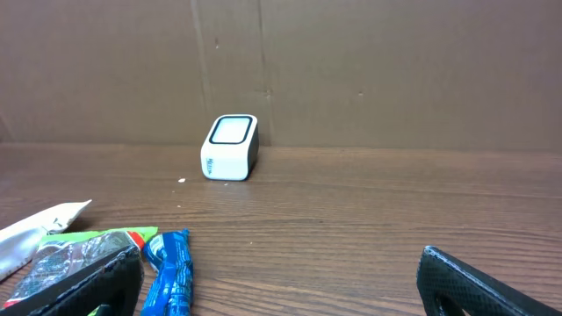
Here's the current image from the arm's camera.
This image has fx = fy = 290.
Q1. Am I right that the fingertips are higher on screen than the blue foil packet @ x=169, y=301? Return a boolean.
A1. True.

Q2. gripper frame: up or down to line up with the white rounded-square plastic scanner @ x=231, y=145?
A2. It's down.

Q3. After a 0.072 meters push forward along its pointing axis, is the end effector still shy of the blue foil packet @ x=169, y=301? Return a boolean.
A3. True

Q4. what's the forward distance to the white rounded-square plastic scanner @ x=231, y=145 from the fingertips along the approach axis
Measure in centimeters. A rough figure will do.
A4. That'd be 41 centimeters.

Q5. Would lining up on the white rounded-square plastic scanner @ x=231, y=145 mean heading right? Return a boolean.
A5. False

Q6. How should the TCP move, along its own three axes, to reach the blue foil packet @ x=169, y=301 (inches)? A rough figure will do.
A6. It's 4 inches to the left, 6 inches down and 4 inches forward in the gripper's frame.

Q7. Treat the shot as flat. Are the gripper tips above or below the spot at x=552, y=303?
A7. In the shot, the gripper tips are above the spot at x=552, y=303.

